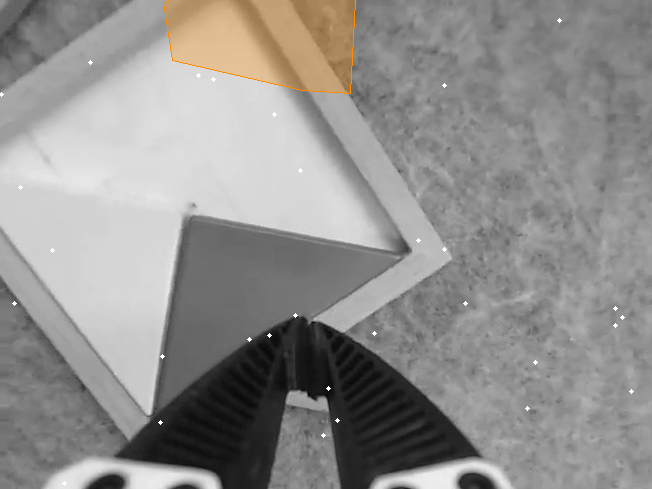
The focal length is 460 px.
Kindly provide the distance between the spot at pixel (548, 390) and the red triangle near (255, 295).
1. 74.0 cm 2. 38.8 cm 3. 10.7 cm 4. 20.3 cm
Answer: 3
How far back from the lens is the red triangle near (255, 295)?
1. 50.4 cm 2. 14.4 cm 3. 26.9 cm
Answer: 2
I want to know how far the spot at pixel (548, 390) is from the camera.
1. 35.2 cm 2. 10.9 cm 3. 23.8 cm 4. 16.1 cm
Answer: 4
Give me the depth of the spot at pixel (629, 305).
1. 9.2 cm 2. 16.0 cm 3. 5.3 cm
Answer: 2
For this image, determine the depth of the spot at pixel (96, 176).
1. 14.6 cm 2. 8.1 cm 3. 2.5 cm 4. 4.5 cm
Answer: 1
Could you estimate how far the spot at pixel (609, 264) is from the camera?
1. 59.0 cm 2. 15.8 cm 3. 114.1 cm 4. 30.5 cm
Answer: 2
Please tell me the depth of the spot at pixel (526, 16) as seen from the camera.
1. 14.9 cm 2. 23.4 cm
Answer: 1
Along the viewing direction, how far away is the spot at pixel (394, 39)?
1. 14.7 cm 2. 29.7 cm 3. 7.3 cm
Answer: 1
